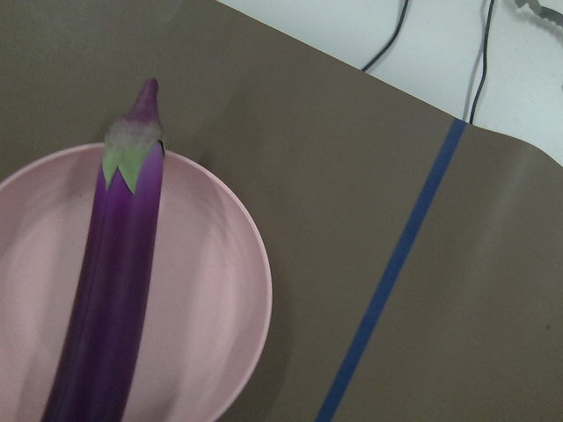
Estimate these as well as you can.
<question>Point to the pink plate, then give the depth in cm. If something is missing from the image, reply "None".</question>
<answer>column 211, row 289, 27 cm</answer>
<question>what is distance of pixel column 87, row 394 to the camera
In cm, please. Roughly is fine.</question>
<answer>Roughly 21 cm.</answer>
